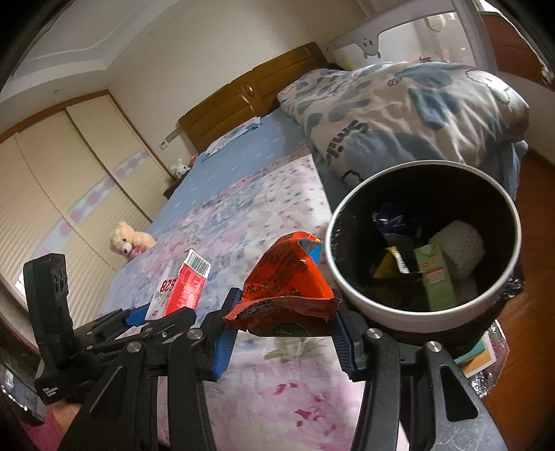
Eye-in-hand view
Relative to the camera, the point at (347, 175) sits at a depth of 398 millimeters.
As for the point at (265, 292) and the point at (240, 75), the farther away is the point at (240, 75).
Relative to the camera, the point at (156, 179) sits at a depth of 2198 millimeters.
